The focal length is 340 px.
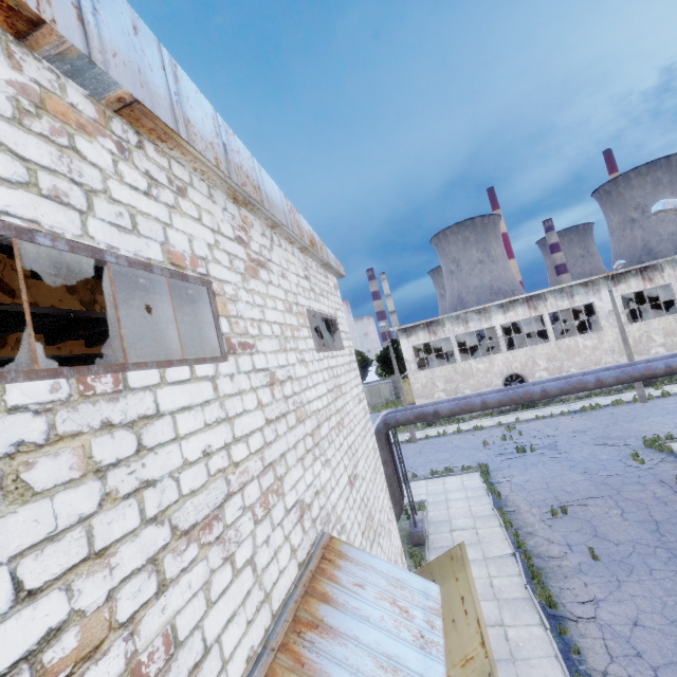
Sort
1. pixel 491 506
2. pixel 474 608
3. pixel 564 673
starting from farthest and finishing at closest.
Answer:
pixel 491 506
pixel 564 673
pixel 474 608

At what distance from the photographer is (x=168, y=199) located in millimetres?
3855

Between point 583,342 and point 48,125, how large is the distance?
118ft

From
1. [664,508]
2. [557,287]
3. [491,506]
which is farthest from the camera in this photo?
[557,287]

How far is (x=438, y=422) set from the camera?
32.3 meters

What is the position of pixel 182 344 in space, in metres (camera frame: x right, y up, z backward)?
(-6.05, -0.23, -13.12)

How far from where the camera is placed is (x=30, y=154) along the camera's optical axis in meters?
2.43

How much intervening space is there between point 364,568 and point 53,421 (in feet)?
15.3

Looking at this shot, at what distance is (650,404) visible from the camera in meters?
24.0

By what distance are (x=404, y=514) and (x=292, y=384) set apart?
13914mm

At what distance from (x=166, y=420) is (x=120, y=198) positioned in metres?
2.10

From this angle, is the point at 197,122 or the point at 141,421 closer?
the point at 141,421

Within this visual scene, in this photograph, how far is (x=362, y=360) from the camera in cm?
5772

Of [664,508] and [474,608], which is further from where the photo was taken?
[664,508]

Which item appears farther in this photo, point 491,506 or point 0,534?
point 491,506

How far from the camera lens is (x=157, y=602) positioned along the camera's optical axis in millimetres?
2506

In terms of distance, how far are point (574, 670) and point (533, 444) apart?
15.8 metres

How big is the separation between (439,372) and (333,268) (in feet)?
80.5

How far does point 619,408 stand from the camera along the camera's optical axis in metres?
24.7

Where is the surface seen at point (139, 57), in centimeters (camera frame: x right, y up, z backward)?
(-205, 288, -347)

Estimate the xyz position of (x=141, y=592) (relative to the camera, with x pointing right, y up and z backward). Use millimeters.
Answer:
(-1405, -1811, -2410)

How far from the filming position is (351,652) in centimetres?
372

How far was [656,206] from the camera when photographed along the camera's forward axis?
9.57 meters
